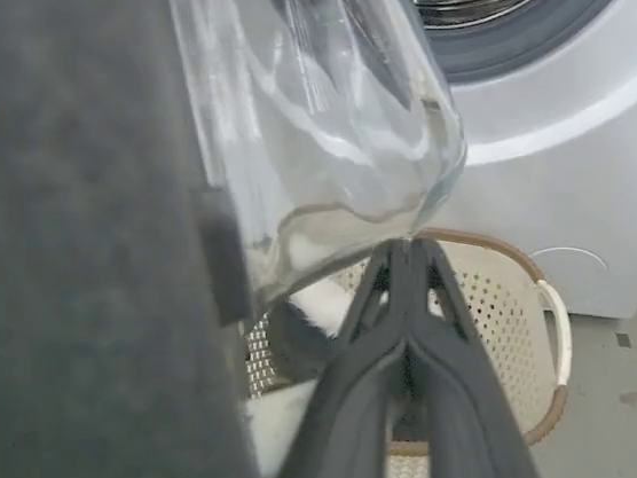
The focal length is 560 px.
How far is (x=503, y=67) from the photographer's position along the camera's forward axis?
0.461 meters

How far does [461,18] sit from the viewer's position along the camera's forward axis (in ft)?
1.550

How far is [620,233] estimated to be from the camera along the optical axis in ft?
1.769

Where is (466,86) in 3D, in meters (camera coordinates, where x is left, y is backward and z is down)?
(-0.130, -0.481, -0.136)

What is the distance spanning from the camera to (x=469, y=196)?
0.544 metres

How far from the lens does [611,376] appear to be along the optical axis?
619 mm

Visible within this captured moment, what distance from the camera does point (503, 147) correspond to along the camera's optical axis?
1.656 feet

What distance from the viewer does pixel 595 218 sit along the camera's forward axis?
1.746 ft

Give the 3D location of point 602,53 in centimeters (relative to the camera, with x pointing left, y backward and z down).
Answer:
(-23.5, -43.1, -15.6)

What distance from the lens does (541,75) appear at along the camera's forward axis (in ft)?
1.501

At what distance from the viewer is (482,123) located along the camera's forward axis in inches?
19.67

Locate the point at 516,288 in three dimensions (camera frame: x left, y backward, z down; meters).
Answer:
(-0.203, -0.558, 0.052)
